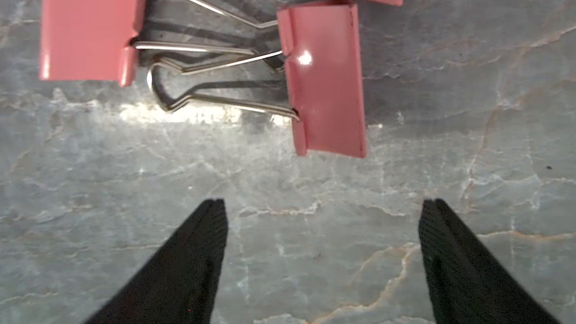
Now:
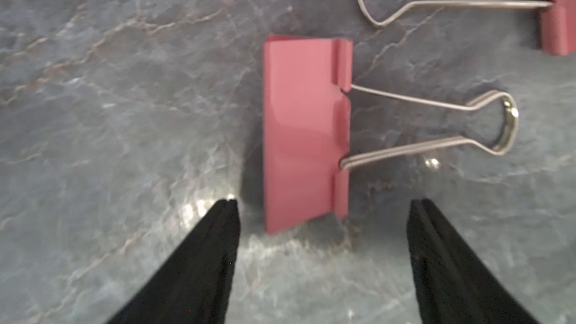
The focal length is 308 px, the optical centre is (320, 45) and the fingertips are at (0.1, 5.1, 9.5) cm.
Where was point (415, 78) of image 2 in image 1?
out of view
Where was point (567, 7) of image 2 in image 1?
out of view
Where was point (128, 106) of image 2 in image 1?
out of view
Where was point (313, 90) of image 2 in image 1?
out of view
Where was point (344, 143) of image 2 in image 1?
[137, 26]
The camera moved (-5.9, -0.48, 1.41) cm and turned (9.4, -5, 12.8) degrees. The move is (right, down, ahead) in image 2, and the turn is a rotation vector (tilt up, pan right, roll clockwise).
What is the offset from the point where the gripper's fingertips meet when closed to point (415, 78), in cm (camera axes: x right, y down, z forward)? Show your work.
Match in image 1: out of view, so can't triangulate
Estimated depth ≈ 9.9 cm
Right of the camera = (x − centre x) × depth ÷ focal length = (415 − 320) × 9.9 ÷ 308 = 3.1 cm
Down from the camera = (y − centre y) × depth ÷ focal length = (78 − 45) × 9.9 ÷ 308 = 1.1 cm
Offset = (right, down, depth) − fingertips = (3.1, 1.1, 9.9) − (0.1, 5.1, 9.5) = (3.0, -4.0, 0.4) cm
Would closing now pinch that exact spot? no
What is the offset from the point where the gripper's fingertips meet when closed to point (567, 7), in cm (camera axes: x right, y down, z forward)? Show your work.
Match in image 1: out of view, so can't triangulate
Estimated depth ≈ 8.7 cm
Right of the camera = (x − centre x) × depth ÷ focal length = (567 − 320) × 8.7 ÷ 308 = 7.0 cm
Down from the camera = (y − centre y) × depth ÷ focal length = (7 − 45) × 8.7 ÷ 308 = -1.1 cm
Offset = (right, down, depth) − fingertips = (7.0, -1.1, 8.7) − (0.1, 5.1, 9.5) = (6.9, -6.2, -0.8) cm
Would closing now pinch that exact spot? no
